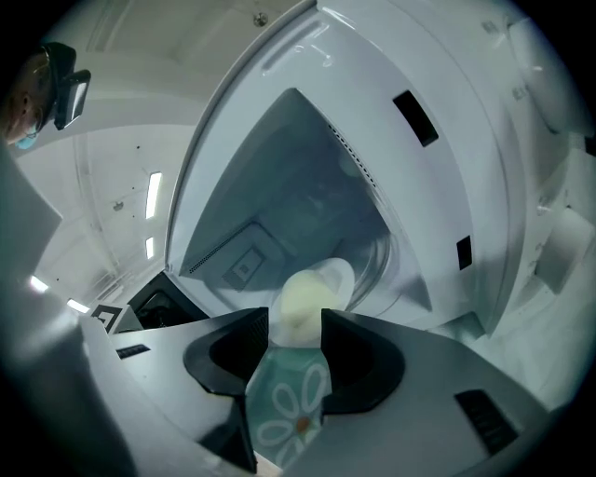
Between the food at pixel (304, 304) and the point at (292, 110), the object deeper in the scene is the food at pixel (304, 304).
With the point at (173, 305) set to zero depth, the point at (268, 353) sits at 5.0cm.
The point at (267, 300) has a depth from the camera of 29.5cm.
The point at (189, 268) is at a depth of 20.7cm.
